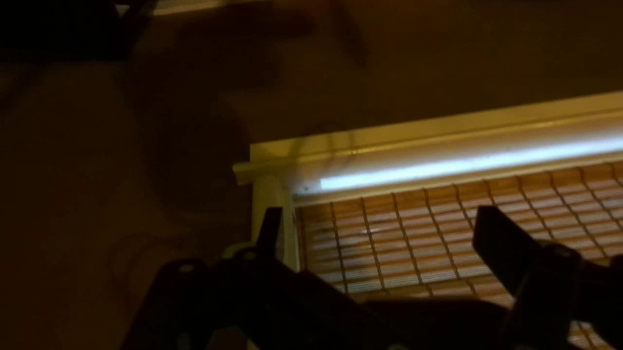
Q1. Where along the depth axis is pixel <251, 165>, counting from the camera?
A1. Around 56.9 cm.

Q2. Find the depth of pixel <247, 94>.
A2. 77.2 cm.

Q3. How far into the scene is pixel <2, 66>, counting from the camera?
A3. Looks like 95.8 cm.

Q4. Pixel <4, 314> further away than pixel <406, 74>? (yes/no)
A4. no

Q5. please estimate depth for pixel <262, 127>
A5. About 69.3 cm.

